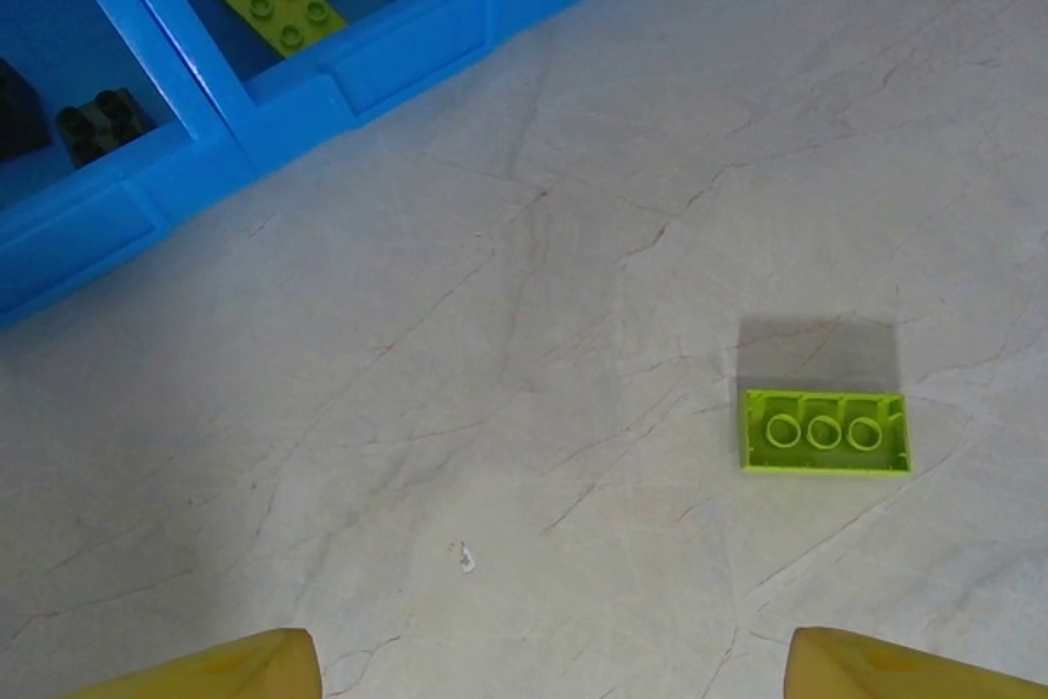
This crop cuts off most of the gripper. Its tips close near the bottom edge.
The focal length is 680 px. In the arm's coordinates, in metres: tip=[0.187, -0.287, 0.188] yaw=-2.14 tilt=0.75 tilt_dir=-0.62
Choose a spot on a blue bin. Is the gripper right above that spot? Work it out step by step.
Blue bin: at (79, 42)
Where the gripper would land: (529, 634)
Gap right in the picture ≈ -0.205 m
Gap up in the picture ≈ 0.258 m
Picture right, in the arm's axes = (cos(yaw), sin(yaw)) = (cos(-2.14), sin(-2.14)) = (-0.539, -0.842)
Picture up, in the arm's axes = (-sin(yaw), cos(yaw)) = (0.842, -0.539)
Move = gap right × picture right + gap up × picture up = -0.205 × (-0.539, -0.842) + 0.258 × (0.842, -0.539) = (0.328, 0.034) m
New position = tip + move = (0.187, -0.287) + (0.328, 0.034) = (0.515, -0.253) m
Distance to move = √(0.328² + 0.034²) = 0.330 m
Lined up (within 0.02 m)? 0.330 ≥ 0.02, so no
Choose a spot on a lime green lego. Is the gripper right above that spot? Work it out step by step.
Lime green lego: at (793, 432)
Where the gripper would land: (529, 634)
Gap right in the picture ≈ 0.103 m
Gap up in the picture ≈ 0.074 m
Picture right, in the arm's axes = (cos(yaw), sin(yaw)) = (cos(-2.14), sin(-2.14)) = (-0.539, -0.842)
Picture up, in the arm's axes = (-sin(yaw), cos(yaw)) = (0.842, -0.539)
Move = gap right × picture right + gap up × picture up = 0.103 × (-0.539, -0.842) + 0.074 × (0.842, -0.539) = (0.007, -0.127) m
New position = tip + move = (0.187, -0.287) + (0.007, -0.127) = (0.194, -0.414) m
Distance to move = √(0.007² + (-0.127)²) = 0.127 m
Lined up (within 0.02 m)? 0.127 ≥ 0.02, so no
